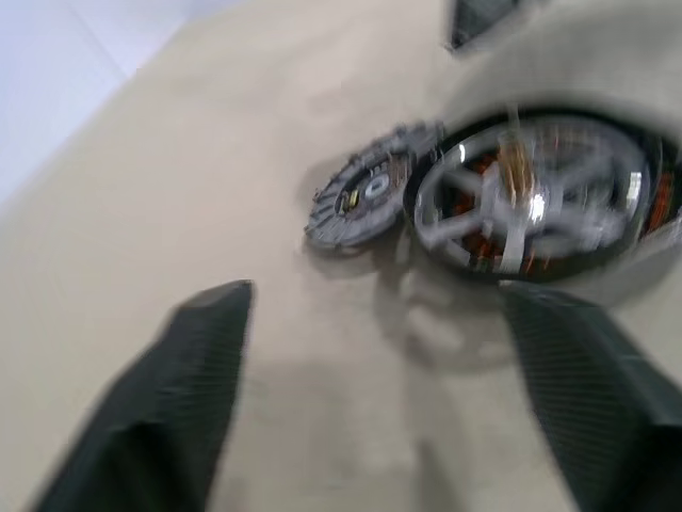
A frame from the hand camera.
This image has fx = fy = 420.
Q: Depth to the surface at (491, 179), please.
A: 16.9 centimetres.
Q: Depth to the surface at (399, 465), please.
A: 13.7 centimetres.
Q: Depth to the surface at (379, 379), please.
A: 15.9 centimetres.
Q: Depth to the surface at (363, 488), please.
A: 13.7 centimetres.
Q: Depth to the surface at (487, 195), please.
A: 16.5 centimetres.
